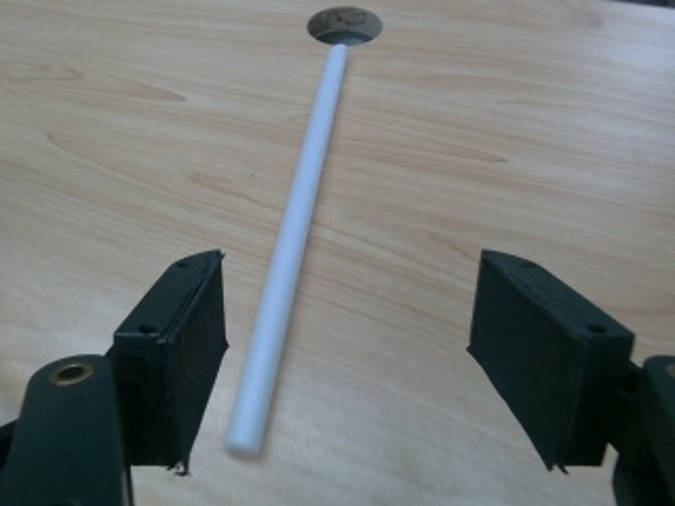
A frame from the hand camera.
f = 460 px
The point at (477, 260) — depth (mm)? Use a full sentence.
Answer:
The point at (477, 260) sits 193 millimeters from the camera.
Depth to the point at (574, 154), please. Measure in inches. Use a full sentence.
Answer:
Relative to the camera, the point at (574, 154) sits at a depth of 9.0 inches.
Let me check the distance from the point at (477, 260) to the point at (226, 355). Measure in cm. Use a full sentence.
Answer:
The real-world distance between the point at (477, 260) and the point at (226, 355) is approximately 10.7 centimeters.
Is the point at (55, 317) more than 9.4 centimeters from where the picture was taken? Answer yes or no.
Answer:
yes
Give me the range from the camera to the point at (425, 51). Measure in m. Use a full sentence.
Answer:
Seen from the camera, the point at (425, 51) lies at a depth of 0.280 meters.
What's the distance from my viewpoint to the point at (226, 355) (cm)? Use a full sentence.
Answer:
The distance between the lens and the point at (226, 355) is 16.7 centimeters.
